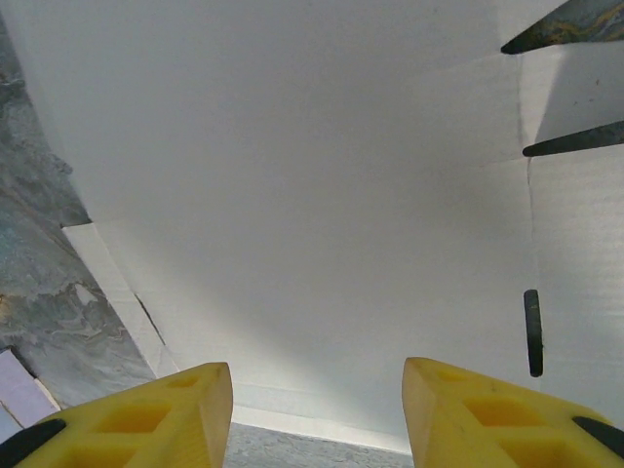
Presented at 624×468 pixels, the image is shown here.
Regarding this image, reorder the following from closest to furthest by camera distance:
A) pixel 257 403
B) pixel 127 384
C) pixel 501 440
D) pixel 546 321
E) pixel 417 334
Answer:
pixel 501 440, pixel 546 321, pixel 417 334, pixel 257 403, pixel 127 384

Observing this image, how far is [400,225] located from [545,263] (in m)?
0.052

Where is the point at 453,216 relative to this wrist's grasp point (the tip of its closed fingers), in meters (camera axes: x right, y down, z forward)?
(0.050, -0.042, 0.045)

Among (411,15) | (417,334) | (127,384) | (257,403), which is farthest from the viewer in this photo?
(127,384)

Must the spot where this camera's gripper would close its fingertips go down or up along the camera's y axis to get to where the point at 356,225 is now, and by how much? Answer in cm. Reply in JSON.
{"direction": "up", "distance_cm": 3.9}

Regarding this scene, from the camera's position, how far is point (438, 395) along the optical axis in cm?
7.1

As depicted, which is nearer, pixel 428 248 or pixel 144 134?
pixel 428 248

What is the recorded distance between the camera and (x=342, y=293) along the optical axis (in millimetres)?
176

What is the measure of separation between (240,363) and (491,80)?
19.8 centimetres

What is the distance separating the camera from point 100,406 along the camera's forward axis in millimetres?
70

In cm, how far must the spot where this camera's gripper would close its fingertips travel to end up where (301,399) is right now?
14.2

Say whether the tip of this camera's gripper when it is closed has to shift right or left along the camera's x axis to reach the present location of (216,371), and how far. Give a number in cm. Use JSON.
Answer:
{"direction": "left", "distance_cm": 2.2}

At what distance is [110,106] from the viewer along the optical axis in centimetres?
18.7

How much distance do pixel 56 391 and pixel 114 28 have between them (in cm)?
37.9

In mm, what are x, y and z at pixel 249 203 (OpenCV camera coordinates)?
(-30, -14, 176)

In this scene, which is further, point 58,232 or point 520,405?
point 58,232

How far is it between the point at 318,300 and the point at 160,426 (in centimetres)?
12.3

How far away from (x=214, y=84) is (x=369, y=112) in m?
0.067

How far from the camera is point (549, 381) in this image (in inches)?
5.91

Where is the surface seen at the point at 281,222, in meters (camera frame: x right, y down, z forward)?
(-0.015, -0.005, 0.173)

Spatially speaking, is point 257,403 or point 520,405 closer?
point 520,405

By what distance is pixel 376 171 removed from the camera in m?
0.144

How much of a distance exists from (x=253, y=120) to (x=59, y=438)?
0.126 metres

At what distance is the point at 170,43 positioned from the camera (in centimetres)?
15.8

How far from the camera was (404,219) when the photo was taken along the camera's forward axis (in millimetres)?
147

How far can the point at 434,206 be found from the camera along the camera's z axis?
5.51 inches

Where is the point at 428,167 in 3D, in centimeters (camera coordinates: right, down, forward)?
(4.1, -2.4, 13.5)
